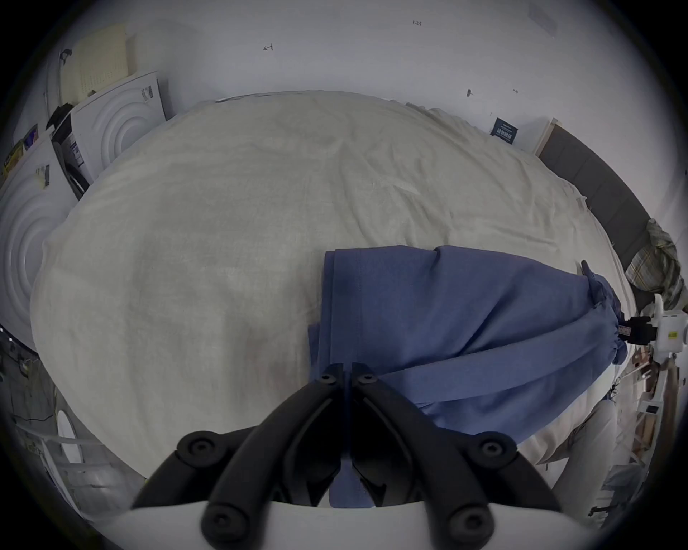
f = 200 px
What's the z-distance of the spot at pixel column 260, row 146 from the camera (m)? Answer in JSON.
=> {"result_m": 0.263}
The spot at pixel column 384, row 164 is how far from the spot at pixel column 350, row 316 (m)? Answer in JSON.
=> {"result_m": 0.230}
For my depth test, please say which of the spot at pixel column 411, row 217 and the spot at pixel column 197, row 423 is the farther object. Answer in JSON.
=> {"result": "spot at pixel column 411, row 217"}
depth check: the spot at pixel column 223, row 337 vs the spot at pixel column 384, row 164, which is farther
Answer in JSON.
=> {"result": "spot at pixel column 384, row 164"}
